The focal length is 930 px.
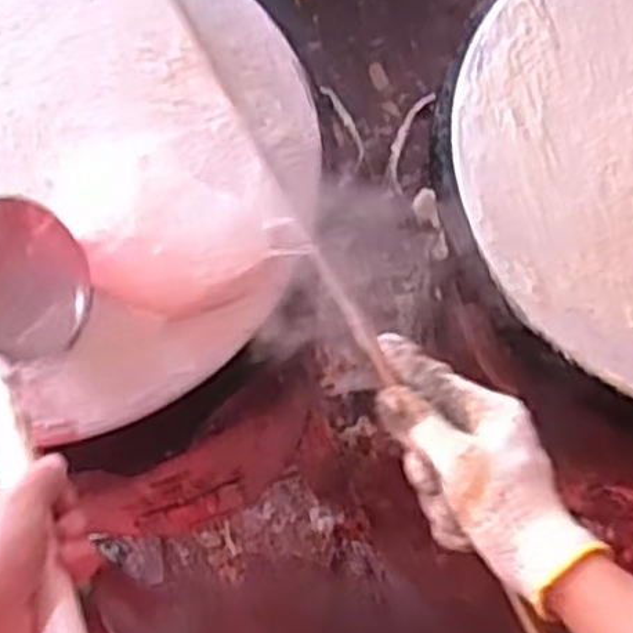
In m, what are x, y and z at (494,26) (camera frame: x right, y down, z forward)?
(0.121, -0.197, 0.645)

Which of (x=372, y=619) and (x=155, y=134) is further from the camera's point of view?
(x=372, y=619)

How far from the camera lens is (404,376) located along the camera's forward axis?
21.01 inches

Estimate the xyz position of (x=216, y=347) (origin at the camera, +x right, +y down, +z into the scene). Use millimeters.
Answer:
(-62, 19, 572)

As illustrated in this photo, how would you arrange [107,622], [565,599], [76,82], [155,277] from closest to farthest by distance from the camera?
[565,599] → [155,277] → [76,82] → [107,622]

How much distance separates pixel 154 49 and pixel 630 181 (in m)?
0.326

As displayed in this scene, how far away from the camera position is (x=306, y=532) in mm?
1366

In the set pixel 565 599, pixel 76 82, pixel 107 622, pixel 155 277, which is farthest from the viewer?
pixel 107 622

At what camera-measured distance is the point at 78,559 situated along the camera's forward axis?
1.343 ft

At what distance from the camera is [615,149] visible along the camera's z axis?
60.5 centimetres

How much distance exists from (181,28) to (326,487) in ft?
2.818

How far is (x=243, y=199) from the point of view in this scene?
594 mm

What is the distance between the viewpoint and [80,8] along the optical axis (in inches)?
25.69

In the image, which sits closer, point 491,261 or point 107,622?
point 491,261

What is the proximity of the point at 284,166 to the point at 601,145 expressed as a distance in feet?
0.674

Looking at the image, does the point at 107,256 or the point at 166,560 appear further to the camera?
the point at 166,560

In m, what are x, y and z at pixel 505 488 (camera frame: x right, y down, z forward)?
(0.096, 0.088, 0.473)

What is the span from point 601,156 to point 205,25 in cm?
27.8

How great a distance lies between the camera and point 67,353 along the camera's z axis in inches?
22.43

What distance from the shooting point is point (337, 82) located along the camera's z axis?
1.597 metres

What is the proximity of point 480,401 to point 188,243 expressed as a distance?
197mm

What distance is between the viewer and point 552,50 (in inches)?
25.13

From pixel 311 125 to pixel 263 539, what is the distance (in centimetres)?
87.1
